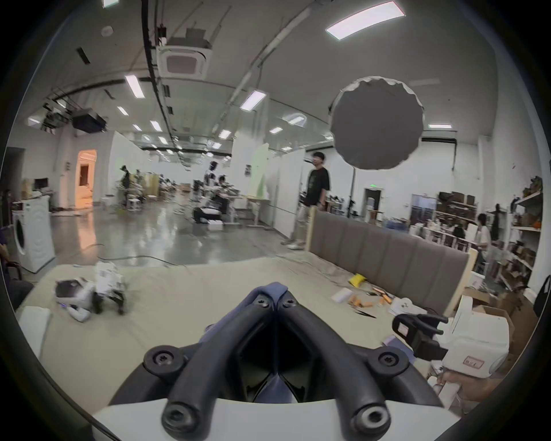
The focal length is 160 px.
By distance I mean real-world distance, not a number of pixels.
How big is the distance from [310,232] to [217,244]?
179.9 cm

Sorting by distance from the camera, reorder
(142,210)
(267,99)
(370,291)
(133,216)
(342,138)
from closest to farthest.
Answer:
(370,291) → (342,138) → (133,216) → (142,210) → (267,99)

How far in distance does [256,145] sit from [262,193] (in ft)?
9.221

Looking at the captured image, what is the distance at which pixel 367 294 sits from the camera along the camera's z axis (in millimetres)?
730

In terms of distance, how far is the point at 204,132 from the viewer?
6471 millimetres

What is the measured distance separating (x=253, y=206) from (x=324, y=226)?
393.7 centimetres

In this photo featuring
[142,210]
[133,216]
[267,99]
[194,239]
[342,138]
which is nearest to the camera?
[342,138]

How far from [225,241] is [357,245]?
2.289 m

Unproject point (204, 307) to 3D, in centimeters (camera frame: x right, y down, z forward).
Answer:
(-28.6, 34.9, 55.6)

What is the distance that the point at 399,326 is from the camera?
0.603ft

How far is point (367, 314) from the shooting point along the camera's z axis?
22.83 inches

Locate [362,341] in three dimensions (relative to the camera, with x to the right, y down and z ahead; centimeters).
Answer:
(31.6, 44.2, 43.1)

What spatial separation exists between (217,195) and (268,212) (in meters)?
1.504

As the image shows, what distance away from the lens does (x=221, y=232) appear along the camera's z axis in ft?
10.604

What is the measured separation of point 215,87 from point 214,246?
5679mm

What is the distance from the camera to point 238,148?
18.029 feet

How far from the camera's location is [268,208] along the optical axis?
4081 millimetres

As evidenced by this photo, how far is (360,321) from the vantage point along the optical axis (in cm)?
53.7

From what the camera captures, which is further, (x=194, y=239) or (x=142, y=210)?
(x=142, y=210)

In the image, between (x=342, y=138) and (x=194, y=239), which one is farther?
(x=194, y=239)

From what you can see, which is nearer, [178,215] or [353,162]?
[353,162]

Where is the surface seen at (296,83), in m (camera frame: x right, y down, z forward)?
(0.657, -4.489, 4.022)

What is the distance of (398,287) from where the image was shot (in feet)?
2.231
